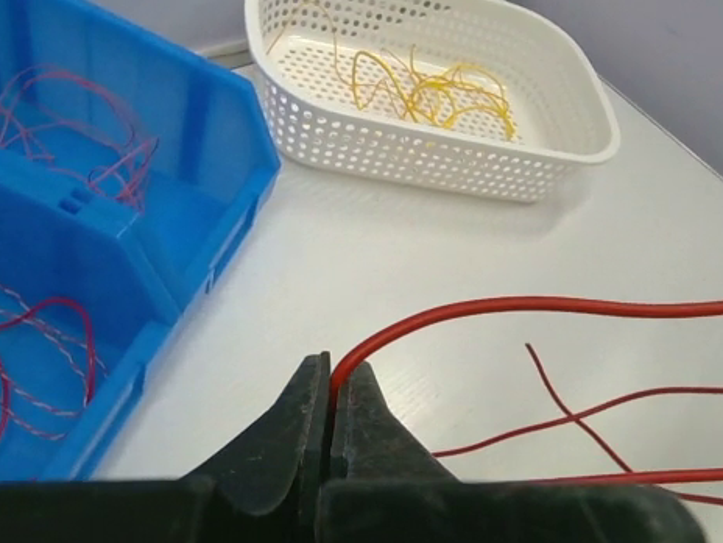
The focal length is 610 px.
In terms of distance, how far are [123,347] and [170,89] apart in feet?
0.593

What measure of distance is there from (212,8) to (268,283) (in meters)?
0.299

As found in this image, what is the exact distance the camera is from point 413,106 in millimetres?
640

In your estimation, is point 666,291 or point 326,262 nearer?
point 326,262

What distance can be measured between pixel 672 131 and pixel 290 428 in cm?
90.9

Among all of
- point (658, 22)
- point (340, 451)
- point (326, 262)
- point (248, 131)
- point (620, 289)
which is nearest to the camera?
point (340, 451)

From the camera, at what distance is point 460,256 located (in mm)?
542

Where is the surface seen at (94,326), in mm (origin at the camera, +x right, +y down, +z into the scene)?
(-167, 35, 377)

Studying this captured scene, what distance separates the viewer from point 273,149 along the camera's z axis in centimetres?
44.7

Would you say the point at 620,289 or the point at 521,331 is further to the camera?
the point at 620,289

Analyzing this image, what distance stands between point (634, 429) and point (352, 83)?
42.1cm

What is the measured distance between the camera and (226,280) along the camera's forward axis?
0.450 metres

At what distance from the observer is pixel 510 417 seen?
45.8 cm

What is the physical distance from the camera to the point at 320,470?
82 millimetres

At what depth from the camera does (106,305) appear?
0.355 meters

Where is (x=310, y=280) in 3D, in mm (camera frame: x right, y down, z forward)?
(-39, 7, 475)

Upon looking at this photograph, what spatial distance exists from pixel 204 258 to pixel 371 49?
38.5 cm

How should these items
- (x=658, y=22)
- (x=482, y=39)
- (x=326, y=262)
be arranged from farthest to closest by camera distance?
(x=658, y=22) > (x=482, y=39) > (x=326, y=262)

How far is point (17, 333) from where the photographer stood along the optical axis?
1.221ft

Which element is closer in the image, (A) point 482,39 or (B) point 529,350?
(B) point 529,350

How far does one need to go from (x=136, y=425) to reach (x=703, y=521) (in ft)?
1.389

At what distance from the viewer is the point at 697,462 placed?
49.0 cm

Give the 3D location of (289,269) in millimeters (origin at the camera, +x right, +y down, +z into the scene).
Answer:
(-56, -1, 475)
